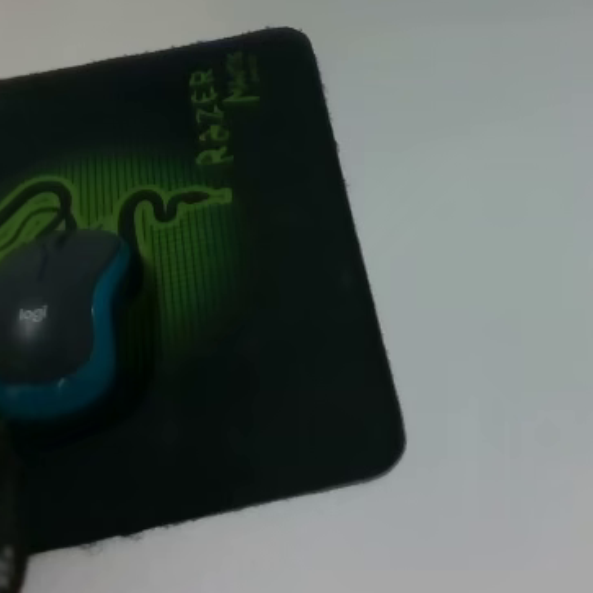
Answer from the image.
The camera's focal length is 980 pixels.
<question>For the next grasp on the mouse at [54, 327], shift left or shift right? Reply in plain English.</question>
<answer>To center on the mouse at [54, 327], the arm must translate left.</answer>
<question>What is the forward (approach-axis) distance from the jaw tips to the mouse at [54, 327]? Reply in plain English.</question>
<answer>Counting only the direction the gripper points, the mouse at [54, 327] is ahead of the jaw tips by 251 mm.</answer>
